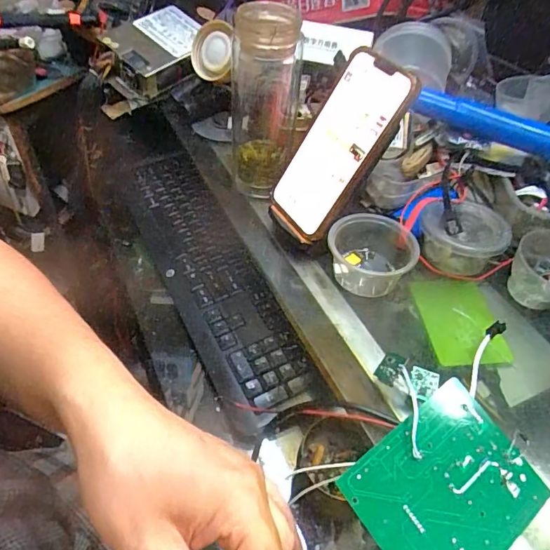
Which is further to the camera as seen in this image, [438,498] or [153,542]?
[438,498]

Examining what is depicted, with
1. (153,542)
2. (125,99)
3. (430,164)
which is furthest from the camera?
(125,99)

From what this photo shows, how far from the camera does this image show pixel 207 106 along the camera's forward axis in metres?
0.60

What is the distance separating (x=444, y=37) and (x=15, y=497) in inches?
22.39

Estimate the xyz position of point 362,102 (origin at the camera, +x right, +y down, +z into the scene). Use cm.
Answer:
(7.6, -15.0, 40.2)

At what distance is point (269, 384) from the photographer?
470mm

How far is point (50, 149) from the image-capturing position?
701 mm

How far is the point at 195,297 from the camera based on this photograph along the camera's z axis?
0.55m

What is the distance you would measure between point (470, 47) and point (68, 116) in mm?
536

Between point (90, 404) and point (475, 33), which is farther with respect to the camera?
point (475, 33)

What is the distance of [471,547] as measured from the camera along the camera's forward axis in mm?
273

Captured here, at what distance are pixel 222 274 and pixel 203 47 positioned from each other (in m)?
0.27

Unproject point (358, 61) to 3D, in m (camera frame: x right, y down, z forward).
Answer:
(0.073, -0.187, 0.405)

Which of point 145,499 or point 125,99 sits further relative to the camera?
point 125,99

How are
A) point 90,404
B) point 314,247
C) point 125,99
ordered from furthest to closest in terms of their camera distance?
1. point 125,99
2. point 314,247
3. point 90,404

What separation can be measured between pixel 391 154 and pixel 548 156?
148mm

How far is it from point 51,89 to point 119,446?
587 millimetres

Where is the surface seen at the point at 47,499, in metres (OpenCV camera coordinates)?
(-0.168, 0.166, 0.343)

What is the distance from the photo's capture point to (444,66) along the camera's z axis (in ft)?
1.71

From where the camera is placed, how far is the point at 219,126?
599 mm

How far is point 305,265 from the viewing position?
44.5cm

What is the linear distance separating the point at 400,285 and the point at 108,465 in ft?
1.10

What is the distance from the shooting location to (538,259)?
43.2cm
